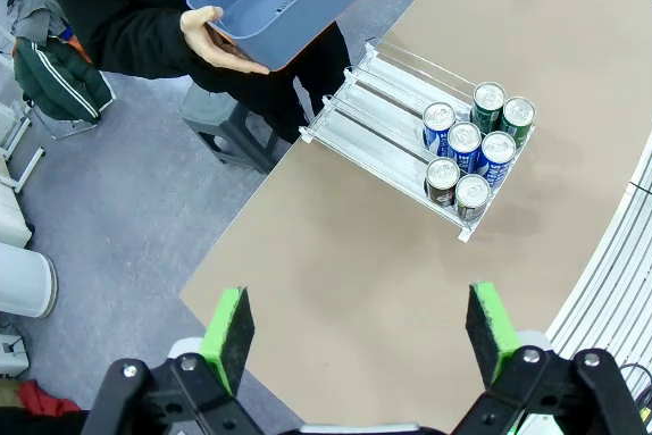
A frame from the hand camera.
- Say someone nudges the dark can at (x=443, y=173) straight toward the middle of the picture. Would it slide left or right?
[A] left
[B] right
- [A] left
- When adding a border on one side to centre the green can at (x=519, y=110), which side gets the border, right or left?
[A] left
[B] right
- [B] right
